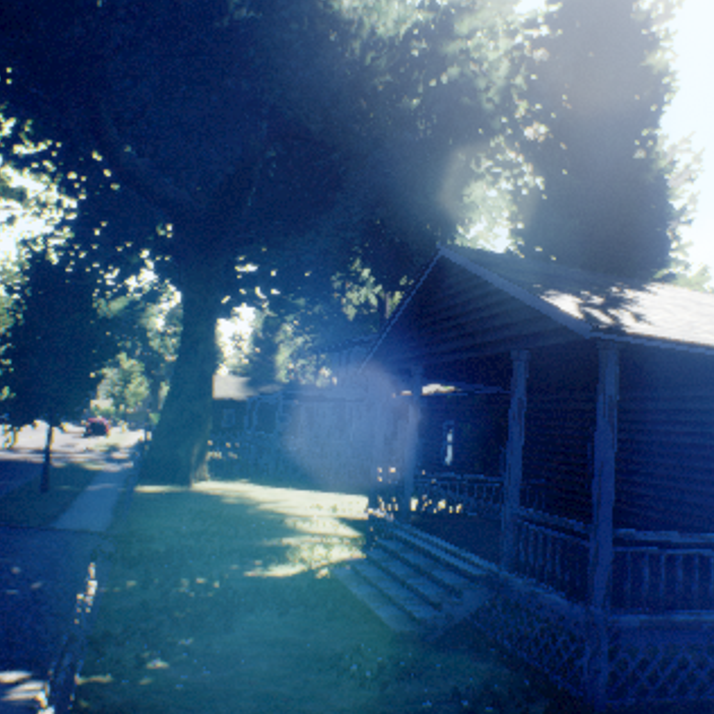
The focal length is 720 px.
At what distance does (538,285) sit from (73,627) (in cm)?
758

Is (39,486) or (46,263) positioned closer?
(46,263)

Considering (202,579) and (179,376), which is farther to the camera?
(179,376)

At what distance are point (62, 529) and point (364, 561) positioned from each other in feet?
24.3

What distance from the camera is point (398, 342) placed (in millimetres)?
17725

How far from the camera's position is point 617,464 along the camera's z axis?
1675cm

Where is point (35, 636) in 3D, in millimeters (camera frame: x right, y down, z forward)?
(-4042, 3505, 10149)

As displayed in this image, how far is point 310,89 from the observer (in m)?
30.8

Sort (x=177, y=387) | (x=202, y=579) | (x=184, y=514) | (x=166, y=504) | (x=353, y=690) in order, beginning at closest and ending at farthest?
(x=353, y=690) < (x=202, y=579) < (x=184, y=514) < (x=166, y=504) < (x=177, y=387)

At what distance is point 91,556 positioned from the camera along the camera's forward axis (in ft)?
50.4

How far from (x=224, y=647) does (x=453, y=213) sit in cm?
2129

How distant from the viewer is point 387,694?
29.1ft

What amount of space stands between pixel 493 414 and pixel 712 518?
8697mm

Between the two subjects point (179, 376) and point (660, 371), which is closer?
point (660, 371)

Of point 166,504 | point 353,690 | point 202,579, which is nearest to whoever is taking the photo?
point 353,690

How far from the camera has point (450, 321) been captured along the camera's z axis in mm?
14585

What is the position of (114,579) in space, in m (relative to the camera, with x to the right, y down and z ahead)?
(-4.18, 3.84, 13.73)

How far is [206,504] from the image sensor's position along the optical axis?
25534mm

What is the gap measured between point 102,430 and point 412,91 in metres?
50.7

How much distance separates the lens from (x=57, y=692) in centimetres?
533

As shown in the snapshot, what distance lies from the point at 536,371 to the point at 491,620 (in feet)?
16.9

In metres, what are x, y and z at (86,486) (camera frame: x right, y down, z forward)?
(-9.28, 4.39, 27.09)

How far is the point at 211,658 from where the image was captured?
9782 millimetres
